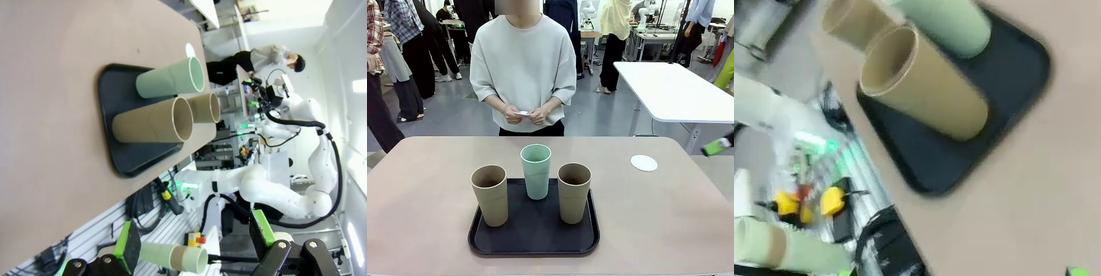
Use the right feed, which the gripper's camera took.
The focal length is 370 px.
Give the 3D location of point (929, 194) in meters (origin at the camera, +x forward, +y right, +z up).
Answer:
(0.476, 0.016, -0.074)

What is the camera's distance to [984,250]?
16.14 inches

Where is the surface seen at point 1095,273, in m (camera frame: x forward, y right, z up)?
(0.318, 0.175, -0.132)

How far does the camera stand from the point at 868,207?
2.594 ft

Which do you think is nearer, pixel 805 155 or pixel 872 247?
pixel 872 247

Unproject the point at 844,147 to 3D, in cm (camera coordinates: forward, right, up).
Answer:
(92.5, -18.4, -2.3)

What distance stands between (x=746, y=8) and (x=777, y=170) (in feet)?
11.344

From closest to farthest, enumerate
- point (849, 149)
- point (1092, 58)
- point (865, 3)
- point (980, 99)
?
point (1092, 58) → point (980, 99) → point (865, 3) → point (849, 149)

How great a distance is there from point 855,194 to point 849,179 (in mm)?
48

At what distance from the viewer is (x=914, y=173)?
52.8cm

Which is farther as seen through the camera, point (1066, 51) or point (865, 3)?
point (865, 3)

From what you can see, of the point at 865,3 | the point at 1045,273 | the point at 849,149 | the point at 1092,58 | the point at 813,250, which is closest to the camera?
the point at 1045,273

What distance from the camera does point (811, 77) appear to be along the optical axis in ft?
9.865

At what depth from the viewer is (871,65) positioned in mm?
425

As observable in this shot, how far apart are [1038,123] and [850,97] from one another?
408mm

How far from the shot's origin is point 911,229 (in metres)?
0.493

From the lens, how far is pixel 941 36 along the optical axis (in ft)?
1.654

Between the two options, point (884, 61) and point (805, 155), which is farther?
point (805, 155)

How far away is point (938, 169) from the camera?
501mm

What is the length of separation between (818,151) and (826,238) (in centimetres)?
23.1

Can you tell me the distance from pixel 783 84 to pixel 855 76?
2.892 meters

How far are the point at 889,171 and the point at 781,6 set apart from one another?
407.5 cm

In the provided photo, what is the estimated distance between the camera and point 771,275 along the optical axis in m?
0.634
